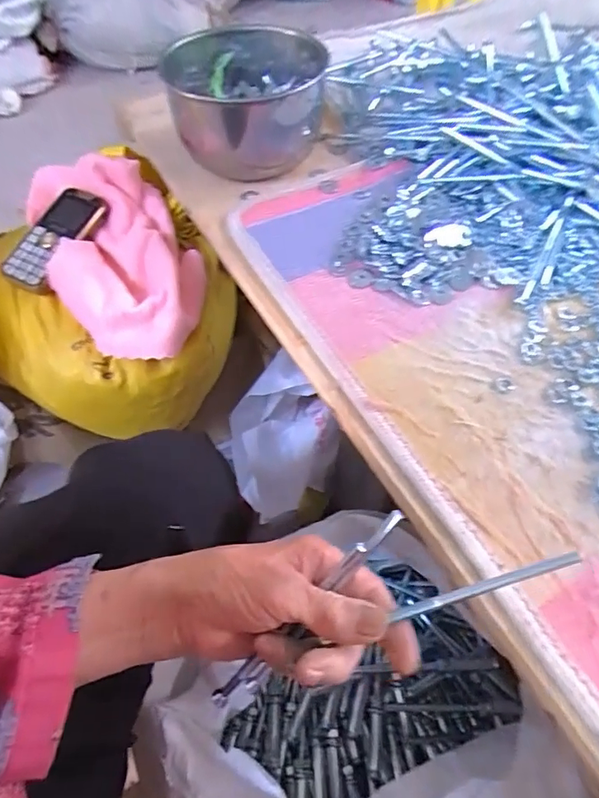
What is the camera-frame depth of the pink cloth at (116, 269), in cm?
51.5
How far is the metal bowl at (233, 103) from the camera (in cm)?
53.9
